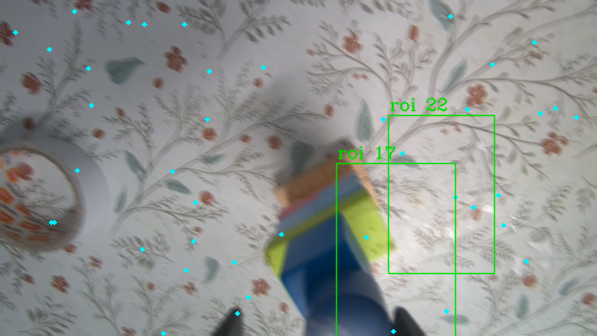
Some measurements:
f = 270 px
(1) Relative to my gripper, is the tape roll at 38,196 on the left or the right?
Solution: Left, judging by the image.
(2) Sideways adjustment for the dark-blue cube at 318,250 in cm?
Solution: Best guess: 0.2 centimetres right.
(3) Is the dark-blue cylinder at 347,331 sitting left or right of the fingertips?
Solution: Hmm, right.
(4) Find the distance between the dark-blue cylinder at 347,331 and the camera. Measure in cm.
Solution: About 8.8 centimetres from the camera.
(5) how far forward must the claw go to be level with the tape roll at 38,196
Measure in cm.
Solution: 15.4 centimetres ahead.
